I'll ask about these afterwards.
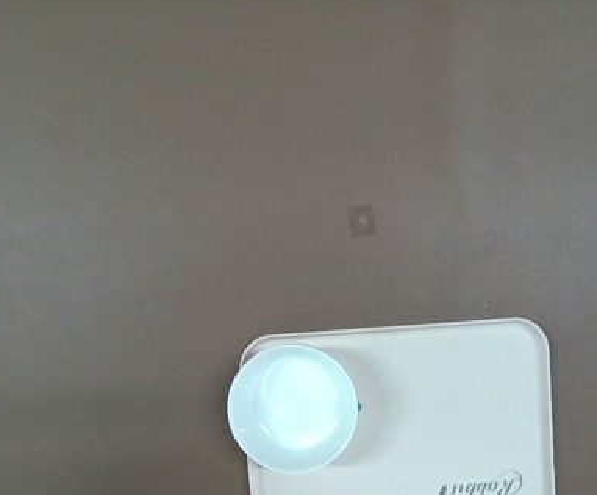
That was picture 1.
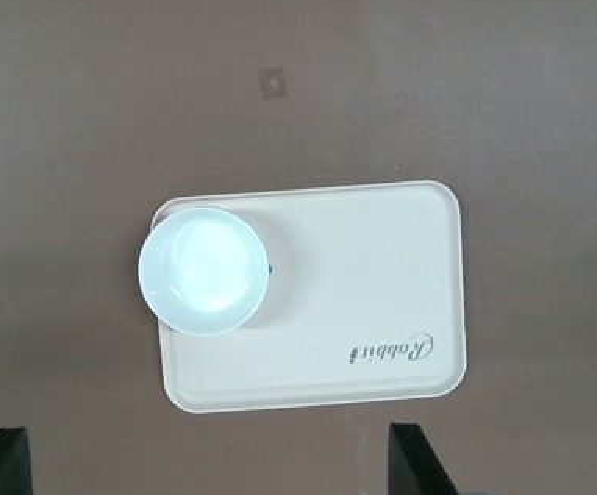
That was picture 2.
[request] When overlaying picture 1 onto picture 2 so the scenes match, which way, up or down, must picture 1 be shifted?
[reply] up
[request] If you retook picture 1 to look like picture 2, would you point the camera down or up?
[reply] down
